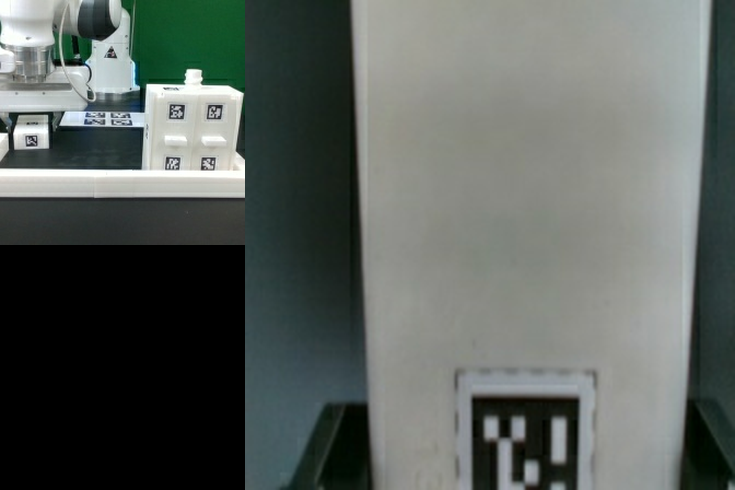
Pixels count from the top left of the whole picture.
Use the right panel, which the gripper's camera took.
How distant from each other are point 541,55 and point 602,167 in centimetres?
1.6

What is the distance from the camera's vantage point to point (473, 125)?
0.206 feet

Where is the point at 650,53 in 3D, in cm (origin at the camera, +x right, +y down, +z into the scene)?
(2.8, -1.9, 6.1)

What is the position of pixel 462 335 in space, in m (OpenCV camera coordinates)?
(-0.006, 0.010, 0.067)

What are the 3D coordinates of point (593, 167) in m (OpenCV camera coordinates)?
(0.018, -0.008, 0.063)

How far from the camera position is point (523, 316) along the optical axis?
0.216 ft

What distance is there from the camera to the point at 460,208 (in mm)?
64

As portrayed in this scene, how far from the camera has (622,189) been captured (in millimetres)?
64

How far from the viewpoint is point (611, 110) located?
0.06 metres

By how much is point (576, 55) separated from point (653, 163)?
18mm

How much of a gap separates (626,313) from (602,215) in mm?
12

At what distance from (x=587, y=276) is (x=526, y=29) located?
28 mm

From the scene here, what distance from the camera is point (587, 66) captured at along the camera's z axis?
62 millimetres

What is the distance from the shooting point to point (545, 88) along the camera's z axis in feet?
0.20

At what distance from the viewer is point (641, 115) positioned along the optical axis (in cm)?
6.2

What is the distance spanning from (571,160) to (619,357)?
0.02 metres

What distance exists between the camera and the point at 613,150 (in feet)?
0.21
